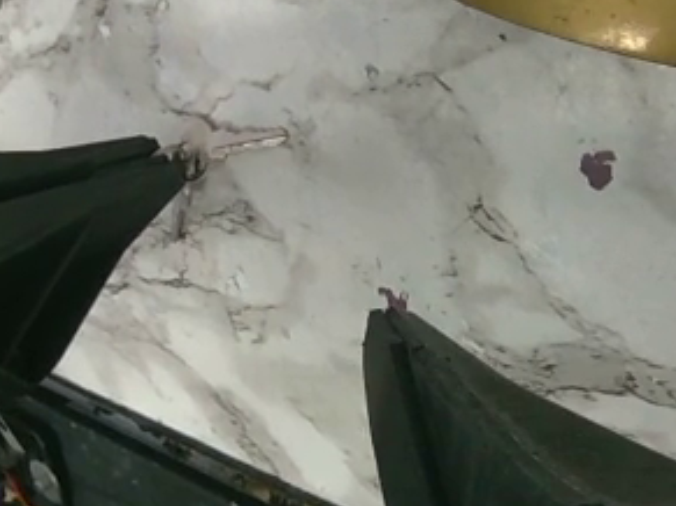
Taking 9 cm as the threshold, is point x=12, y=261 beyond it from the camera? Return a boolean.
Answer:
true
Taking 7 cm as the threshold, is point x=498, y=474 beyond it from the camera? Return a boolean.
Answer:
true
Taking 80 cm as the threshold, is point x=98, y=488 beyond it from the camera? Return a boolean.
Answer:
false
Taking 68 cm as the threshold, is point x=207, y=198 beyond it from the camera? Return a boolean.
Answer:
false
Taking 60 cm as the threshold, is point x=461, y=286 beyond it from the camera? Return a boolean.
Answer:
false
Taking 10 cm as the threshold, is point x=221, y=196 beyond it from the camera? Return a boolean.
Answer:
true
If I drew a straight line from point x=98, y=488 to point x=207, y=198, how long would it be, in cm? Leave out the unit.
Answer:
24.4
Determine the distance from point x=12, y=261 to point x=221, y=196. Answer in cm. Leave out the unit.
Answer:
8.5
